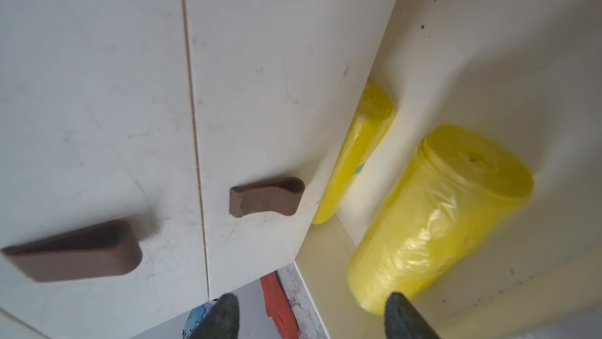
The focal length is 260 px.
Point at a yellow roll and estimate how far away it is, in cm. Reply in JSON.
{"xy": [464, 183], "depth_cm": 11.7}
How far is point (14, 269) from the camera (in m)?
0.093
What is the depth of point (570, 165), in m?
0.123
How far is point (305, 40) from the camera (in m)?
0.094
